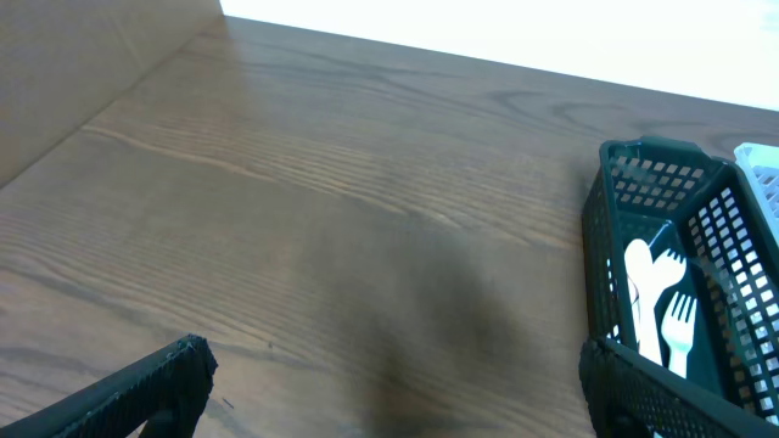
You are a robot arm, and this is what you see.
Input: Is the fork at x=677, y=329 on the left or right of the gripper as seen in the photo?
Output: Right
Input: Which way should the end effector shift to line up with the black basket at x=672, y=198, left or right?
Output: Right
Input: If the gripper moves 100 millimetres in the direction it points, is it still short of the fork at x=677, y=329, or not?
Output: Yes
Input: How far forward along the tool axis does the black basket at x=672, y=198 sit relative to the gripper's fingertips?
Output: 310 millimetres
